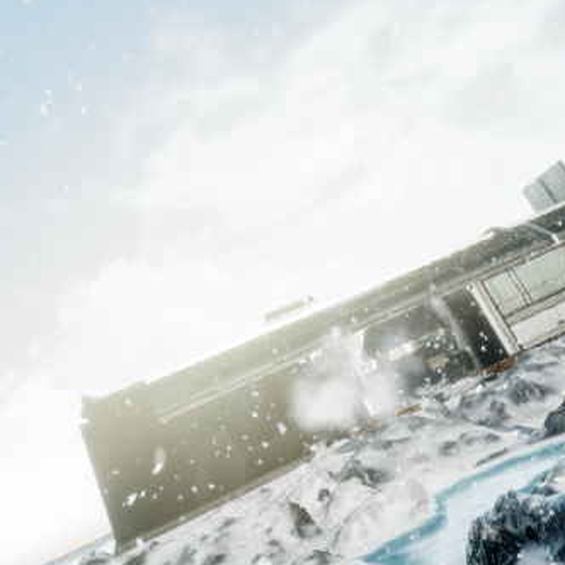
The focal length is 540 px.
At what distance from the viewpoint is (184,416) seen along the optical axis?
1731 cm

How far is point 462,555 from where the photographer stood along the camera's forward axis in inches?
342

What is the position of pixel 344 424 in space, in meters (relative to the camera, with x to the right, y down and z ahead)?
(1.86, 4.52, 18.19)

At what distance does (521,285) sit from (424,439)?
9083mm

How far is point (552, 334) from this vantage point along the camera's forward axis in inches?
782

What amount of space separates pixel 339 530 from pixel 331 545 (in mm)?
420

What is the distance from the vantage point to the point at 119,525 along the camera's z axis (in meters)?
16.2

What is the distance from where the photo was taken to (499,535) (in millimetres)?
6429

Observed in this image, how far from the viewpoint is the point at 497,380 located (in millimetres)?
17055

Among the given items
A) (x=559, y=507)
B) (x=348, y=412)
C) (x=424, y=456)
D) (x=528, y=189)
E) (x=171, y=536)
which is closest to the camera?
(x=559, y=507)

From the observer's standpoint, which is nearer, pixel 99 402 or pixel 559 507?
pixel 559 507

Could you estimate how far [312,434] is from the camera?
1774 centimetres

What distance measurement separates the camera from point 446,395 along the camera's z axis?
1699cm

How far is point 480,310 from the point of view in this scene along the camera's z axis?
65.3 feet

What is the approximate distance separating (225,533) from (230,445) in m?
5.68

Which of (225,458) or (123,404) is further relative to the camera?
(123,404)

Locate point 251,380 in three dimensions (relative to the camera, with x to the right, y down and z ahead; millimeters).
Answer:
(-1148, 3171, 18111)

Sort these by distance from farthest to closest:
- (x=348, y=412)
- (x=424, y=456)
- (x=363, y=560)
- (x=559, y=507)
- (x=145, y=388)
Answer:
(x=145, y=388) > (x=348, y=412) > (x=424, y=456) > (x=363, y=560) > (x=559, y=507)

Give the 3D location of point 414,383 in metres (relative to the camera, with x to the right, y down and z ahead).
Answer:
(6.12, 4.78, 27.36)

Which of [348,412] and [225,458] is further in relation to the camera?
[348,412]

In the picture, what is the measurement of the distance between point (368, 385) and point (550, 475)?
392 inches

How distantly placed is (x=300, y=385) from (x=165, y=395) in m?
4.51

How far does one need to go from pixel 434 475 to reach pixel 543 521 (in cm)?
619
